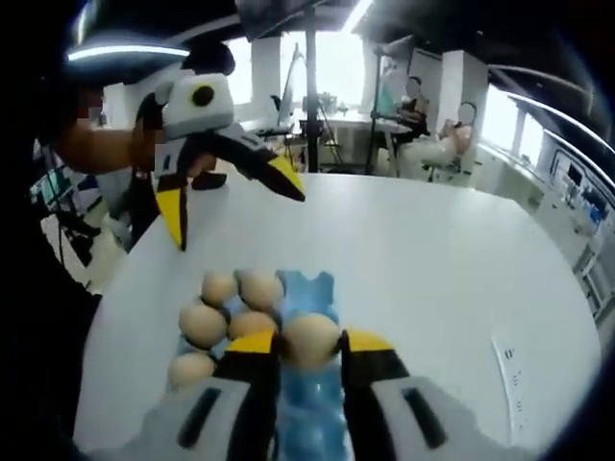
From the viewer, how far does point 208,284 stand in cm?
17.7

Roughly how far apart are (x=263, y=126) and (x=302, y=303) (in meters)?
0.50

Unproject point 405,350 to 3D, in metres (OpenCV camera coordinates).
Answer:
(0.098, 0.117, 0.167)

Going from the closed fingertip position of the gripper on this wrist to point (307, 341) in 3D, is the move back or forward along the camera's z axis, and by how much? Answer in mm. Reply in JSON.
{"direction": "back", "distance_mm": 30}

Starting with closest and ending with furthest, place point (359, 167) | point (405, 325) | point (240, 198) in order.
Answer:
point (405, 325) → point (240, 198) → point (359, 167)

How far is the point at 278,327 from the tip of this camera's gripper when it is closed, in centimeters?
5.6

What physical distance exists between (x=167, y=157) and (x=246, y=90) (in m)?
3.97

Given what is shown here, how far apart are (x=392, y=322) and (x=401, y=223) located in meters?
0.20

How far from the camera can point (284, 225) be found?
12.99 inches

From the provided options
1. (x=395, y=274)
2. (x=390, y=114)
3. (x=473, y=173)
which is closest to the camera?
(x=395, y=274)

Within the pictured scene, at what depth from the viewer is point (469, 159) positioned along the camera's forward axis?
242.0 cm

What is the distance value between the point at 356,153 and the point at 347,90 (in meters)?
1.49

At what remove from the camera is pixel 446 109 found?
2.59 metres

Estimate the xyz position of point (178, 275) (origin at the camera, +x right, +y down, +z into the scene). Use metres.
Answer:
(-0.185, 0.054, 0.236)

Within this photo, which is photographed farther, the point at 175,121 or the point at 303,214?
the point at 303,214

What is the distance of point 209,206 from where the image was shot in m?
0.38

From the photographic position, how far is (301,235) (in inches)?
12.17

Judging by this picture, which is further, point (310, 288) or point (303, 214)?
point (303, 214)

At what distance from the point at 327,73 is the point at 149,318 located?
3.67 m

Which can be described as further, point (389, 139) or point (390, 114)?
point (389, 139)

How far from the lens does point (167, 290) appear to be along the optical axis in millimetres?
213

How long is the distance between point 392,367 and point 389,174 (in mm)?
2217

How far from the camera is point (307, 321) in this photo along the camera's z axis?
0.11 meters

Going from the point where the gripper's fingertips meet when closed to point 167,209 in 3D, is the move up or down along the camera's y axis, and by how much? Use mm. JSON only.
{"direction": "up", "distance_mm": 78}

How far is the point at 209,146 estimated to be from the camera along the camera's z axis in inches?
7.19

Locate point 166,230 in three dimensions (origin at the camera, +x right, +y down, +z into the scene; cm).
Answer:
(-27.9, -1.3, 32.1)

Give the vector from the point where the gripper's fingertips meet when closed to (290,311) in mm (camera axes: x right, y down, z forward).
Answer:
(-29, 12, 45)
